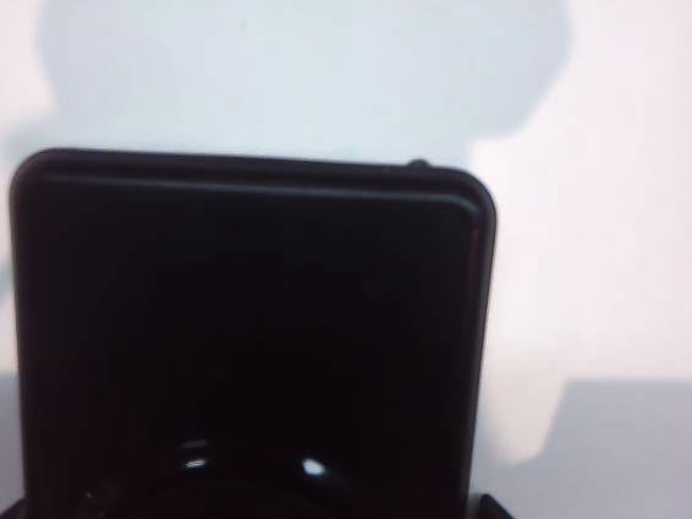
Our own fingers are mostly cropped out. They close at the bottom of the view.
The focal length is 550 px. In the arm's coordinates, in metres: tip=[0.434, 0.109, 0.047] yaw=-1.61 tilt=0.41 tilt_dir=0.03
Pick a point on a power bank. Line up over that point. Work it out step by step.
Power bank: at (248, 366)
Where the gripper would land: (258, 506)
Error right in the picture ≈ 0.000 m
Error up in the picture ≈ 0.027 m
Picture right, in the arm's axes = (cos(yaw), sin(yaw)) = (cos(-1.61), sin(-1.61)) = (-0.039, -0.999)
Picture up, in the arm's axes = (-sin(yaw), cos(yaw)) = (0.999, -0.039)
Move = error right · picture right + error up · picture up = 0.000 · (-0.039, -0.999) + 0.027 · (0.999, -0.039) = (0.027, -0.001) m
Goal = tip + move = (0.434, 0.109) + (0.027, -0.001) = (0.461, 0.108) m
Length of the move = √(0.027² + (-0.001)²) = 0.027 m
Lined up before moving (within 0.02 m)? 0.027 ≥ 0.02, so no
